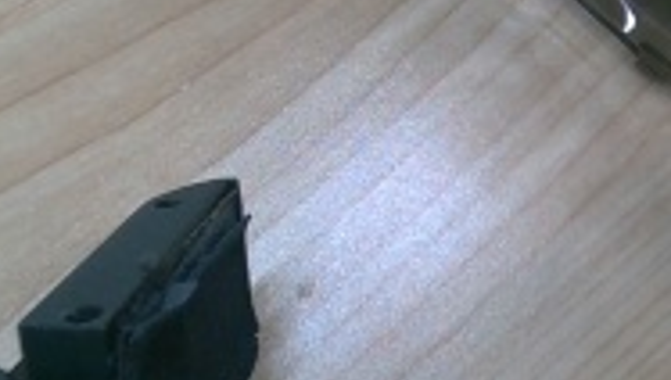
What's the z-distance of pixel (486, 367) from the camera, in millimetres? Approx. 112 millimetres.
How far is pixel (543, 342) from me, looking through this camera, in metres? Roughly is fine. Approx. 0.11 metres.
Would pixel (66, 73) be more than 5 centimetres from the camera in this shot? Yes.
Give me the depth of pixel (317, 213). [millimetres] Approx. 122 millimetres.
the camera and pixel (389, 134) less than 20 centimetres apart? Yes.
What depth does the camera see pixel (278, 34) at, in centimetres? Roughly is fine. Approx. 13 centimetres.
